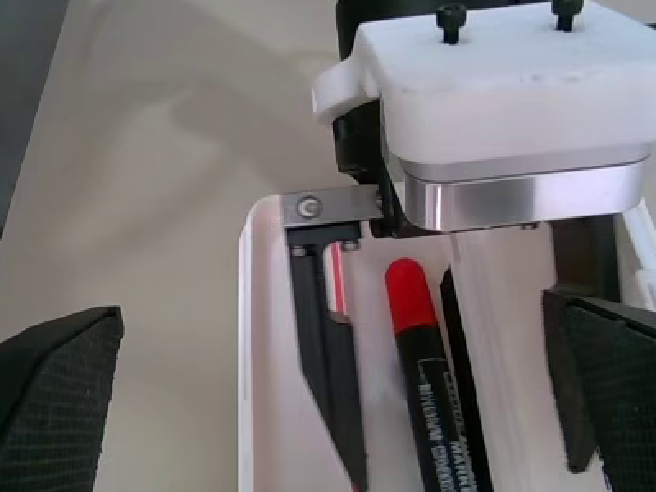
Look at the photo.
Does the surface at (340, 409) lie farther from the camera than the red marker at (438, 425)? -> nope
